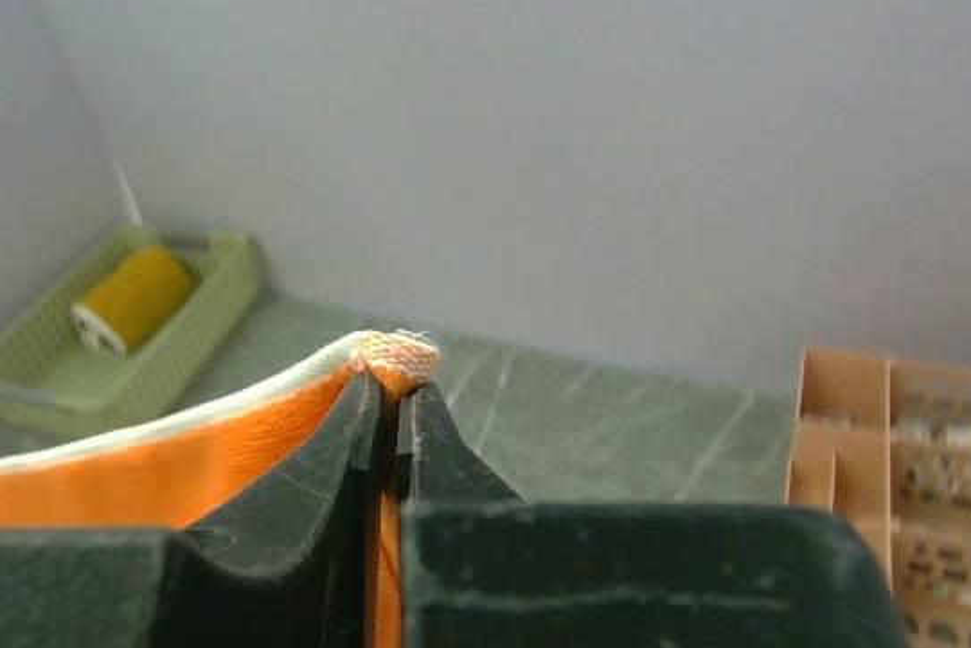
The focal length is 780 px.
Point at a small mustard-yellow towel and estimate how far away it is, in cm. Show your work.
Pixel: (126, 306)
Edges: (85, 343), (178, 263)
Apparent size = √((178 - 85)² + (343 - 263)²) = 123 px
Real size ≈ 14.4 cm
Depth = focal length × real size / apparent size = 780 × 14.4 / 123 = 91.3 cm
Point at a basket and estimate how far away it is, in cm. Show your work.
Pixel: (36, 369)
Edges: (24, 425), (234, 234)
Apparent size = √((234 - 24)² + (425 - 234)²) = 284 px
Real size ≈ 31.7 cm
Depth = focal length × real size / apparent size = 780 × 31.7 / 284 = 87.1 cm
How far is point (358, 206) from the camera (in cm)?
83.2
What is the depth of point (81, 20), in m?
0.86
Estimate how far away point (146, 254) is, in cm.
97.3
